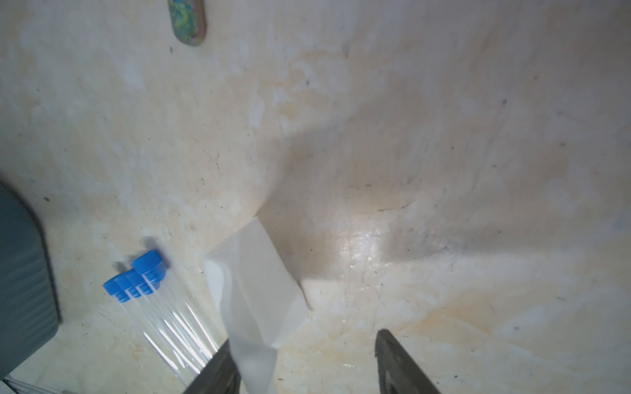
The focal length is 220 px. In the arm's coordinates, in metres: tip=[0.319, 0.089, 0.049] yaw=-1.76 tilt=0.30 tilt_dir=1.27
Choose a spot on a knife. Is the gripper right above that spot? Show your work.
Knife: pixel (188, 19)
Where the gripper would land: (332, 274)
Offset right in the picture ≈ -0.066 m
Offset up in the picture ≈ 0.114 m
Picture right, in the arm's axes = (cos(yaw), sin(yaw)) = (cos(-1.76), sin(-1.76)) = (-0.188, -0.982)
Picture up, in the arm's axes = (-sin(yaw), cos(yaw)) = (0.982, -0.188)
Move = offset right · picture right + offset up · picture up = -0.066 · (-0.188, -0.982) + 0.114 · (0.982, -0.188) = (0.124, 0.043) m
Goal = tip + move = (0.319, 0.089) + (0.124, 0.043) = (0.443, 0.132) m
Length of the move = √(0.124² + 0.043²) = 0.131 m
Lined up (within 0.02 m)? 0.131 ≥ 0.02, so no
